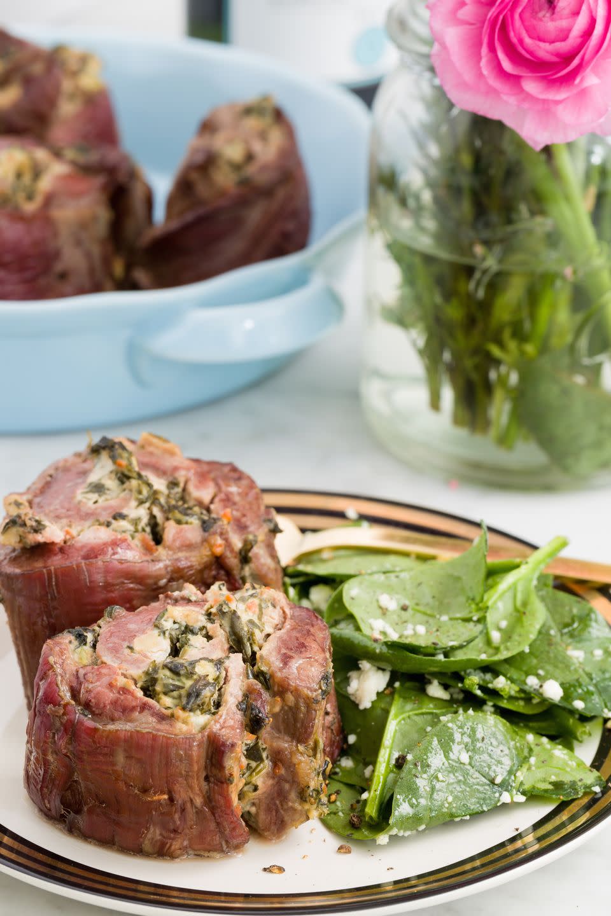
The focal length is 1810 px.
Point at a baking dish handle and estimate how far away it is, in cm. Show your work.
Pixel: (243, 328)
Endpoints: (131, 353), (342, 306)
Size in pixels = √((342 − 131)² + (353 − 306)²) = 216 px
Real size ≈ 7.7 cm
Depth = focal length × real size ÷ size in pixels = 1810 × 7.7 ÷ 216 = 64.5 cm
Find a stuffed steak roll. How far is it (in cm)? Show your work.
Pixel: (184, 724)
Endpoints: (25, 773), (330, 677)
Size in pixels = √((330 − 25)² + (773 − 677)²) = 320 px
Real size ≈ 8.0 cm
Depth = focal length × real size ÷ size in pixels = 1810 × 8.0 ÷ 320 = 45.2 cm
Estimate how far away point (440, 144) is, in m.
0.607
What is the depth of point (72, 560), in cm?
48.4
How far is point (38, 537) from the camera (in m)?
0.483
